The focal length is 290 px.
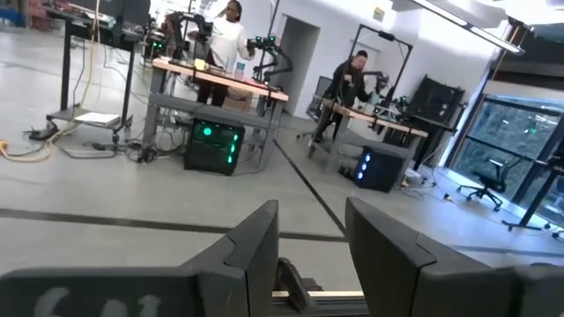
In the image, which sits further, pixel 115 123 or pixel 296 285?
pixel 115 123

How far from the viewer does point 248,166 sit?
3.029 metres

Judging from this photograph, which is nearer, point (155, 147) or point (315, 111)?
point (155, 147)

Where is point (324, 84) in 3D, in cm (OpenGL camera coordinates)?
(59.9, 115.2, -430.4)

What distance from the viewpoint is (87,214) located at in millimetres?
1625

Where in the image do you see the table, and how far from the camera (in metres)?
(335, 293), 0.365 metres

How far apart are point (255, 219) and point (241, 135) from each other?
2.621m

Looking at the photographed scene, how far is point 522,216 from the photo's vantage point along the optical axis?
4.259 metres

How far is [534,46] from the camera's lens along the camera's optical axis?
4.473 meters

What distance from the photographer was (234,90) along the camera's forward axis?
9.620 ft

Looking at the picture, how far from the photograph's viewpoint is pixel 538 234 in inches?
152.03

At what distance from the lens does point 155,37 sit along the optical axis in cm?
257.2

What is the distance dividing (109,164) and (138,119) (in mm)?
1172

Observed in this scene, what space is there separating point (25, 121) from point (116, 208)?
4.815 feet

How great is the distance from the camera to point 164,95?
97.79 inches

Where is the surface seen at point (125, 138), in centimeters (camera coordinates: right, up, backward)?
(-153.9, 21.9, -274.1)

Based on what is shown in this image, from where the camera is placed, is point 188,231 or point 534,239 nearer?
point 188,231

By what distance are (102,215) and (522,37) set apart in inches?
244.22
